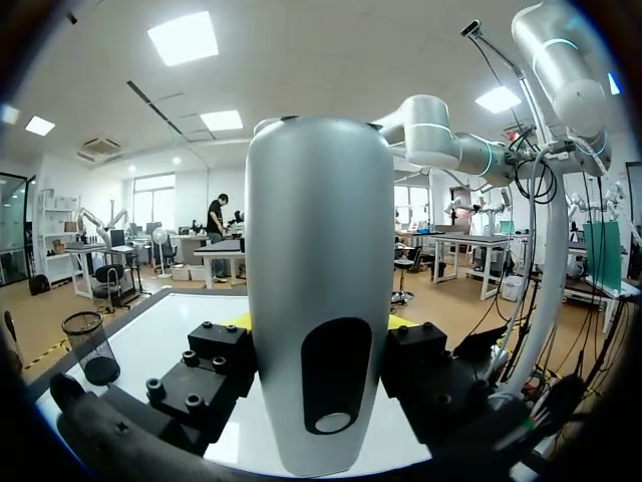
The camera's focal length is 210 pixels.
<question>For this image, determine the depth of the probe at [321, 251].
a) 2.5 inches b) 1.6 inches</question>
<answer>a)</answer>
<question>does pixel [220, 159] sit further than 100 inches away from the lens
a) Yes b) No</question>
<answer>a)</answer>
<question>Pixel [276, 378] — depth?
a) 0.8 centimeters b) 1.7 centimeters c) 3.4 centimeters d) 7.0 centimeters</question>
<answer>d)</answer>
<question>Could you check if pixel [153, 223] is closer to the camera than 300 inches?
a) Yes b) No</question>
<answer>a)</answer>
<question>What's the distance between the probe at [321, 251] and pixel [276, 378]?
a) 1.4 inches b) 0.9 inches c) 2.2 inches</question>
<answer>c)</answer>
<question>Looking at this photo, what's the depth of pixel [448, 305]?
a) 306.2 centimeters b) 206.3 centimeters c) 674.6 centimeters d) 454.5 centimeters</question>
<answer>b)</answer>
